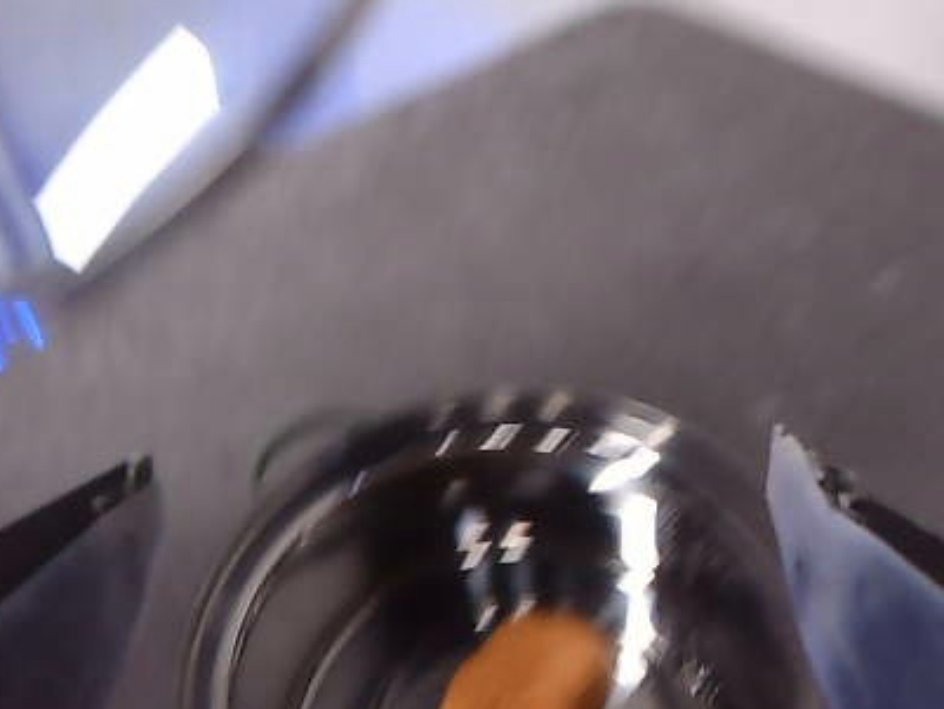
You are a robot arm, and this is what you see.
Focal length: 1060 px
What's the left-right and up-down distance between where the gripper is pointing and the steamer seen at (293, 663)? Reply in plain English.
7.6 cm left and 24.2 cm down to line up with the steamer seen at (293, 663).
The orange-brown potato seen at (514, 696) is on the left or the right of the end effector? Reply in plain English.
I'd say right.
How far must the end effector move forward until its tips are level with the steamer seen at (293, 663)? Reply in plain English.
About 24.6 cm, forward only.
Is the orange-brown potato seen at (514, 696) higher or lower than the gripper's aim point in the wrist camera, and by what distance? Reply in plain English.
Moving 22.7 cm down aligns it.
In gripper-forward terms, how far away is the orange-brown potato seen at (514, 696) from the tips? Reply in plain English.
Close to 21.0 cm.
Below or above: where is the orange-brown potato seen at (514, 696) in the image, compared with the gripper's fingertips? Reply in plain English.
In the image, the orange-brown potato seen at (514, 696) is below the gripper's fingertips.
